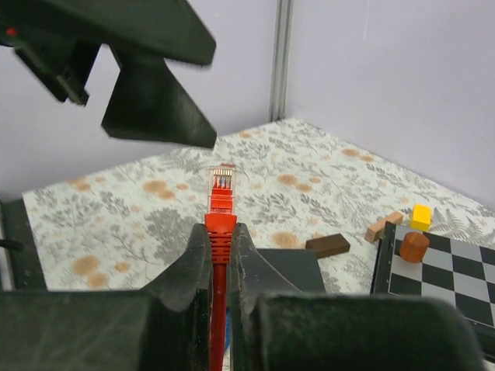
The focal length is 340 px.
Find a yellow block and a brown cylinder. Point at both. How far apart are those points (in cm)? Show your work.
Yellow block: pixel (420, 219), depth ≈ 53.2 cm
Brown cylinder: pixel (415, 244), depth ≈ 42.5 cm
Gap across the image ≈ 7.2 cm
Depth gap = 53.2 − 42.5 = 10.7 cm
Total distance = √(gap across the image² + depth gap²) = √(7.2² + 10.7²) = 12.9 cm
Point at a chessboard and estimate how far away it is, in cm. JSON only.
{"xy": [490, 282], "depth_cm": 40.8}
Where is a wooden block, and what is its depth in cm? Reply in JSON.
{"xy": [330, 244], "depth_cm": 50.0}
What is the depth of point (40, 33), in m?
0.148
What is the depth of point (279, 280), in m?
0.085
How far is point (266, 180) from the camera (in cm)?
67.8
